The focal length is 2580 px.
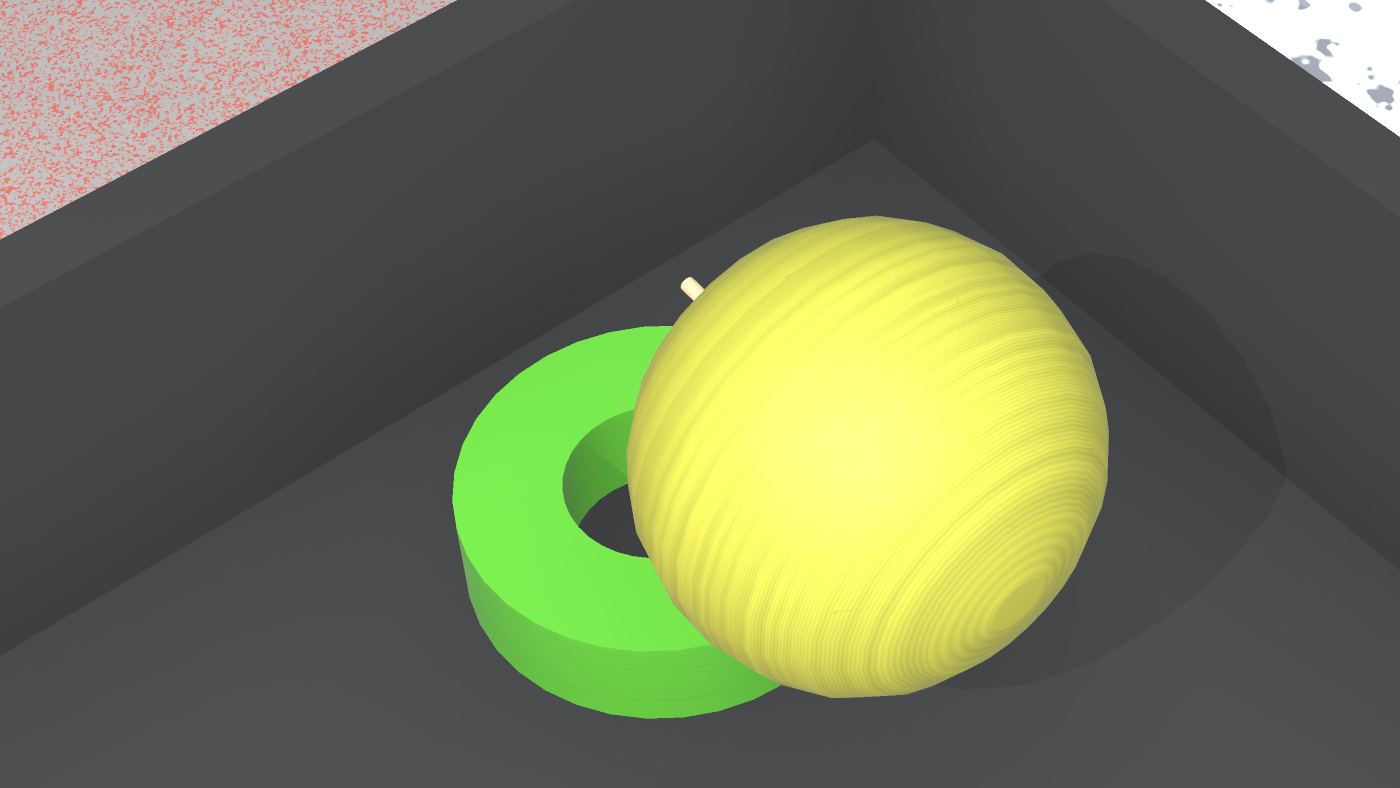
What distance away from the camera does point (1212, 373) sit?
1.459 feet

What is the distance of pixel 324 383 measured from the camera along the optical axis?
440 millimetres

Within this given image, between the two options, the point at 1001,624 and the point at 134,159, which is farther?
the point at 134,159

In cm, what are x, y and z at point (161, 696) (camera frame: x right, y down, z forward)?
(-8.8, 5.0, 42.3)

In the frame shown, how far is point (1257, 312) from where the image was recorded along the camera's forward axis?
424 millimetres

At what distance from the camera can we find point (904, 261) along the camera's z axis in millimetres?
358

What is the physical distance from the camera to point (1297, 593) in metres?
0.427

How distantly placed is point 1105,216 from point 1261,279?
37 mm

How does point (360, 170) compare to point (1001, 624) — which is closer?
point (1001, 624)

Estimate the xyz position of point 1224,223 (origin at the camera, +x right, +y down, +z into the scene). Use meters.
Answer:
(0.085, -0.028, 0.419)

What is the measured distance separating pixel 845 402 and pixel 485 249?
118mm

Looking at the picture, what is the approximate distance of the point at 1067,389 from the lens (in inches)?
14.11

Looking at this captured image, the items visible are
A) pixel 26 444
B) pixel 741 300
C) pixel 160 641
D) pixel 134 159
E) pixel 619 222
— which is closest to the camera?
pixel 741 300

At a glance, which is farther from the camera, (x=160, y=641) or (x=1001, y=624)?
(x=160, y=641)

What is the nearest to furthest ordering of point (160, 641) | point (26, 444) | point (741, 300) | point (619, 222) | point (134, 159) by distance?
1. point (741, 300)
2. point (26, 444)
3. point (160, 641)
4. point (619, 222)
5. point (134, 159)

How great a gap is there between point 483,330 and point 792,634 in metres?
0.123

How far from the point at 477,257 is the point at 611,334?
1.05 inches

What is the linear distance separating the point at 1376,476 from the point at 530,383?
141 mm

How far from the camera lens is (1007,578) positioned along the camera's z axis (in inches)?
14.07

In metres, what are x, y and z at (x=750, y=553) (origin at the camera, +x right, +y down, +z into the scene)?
(0.007, 0.022, 0.352)

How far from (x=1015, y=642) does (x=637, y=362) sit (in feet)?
0.261

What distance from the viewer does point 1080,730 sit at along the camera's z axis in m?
0.411

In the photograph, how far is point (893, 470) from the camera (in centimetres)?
34.5
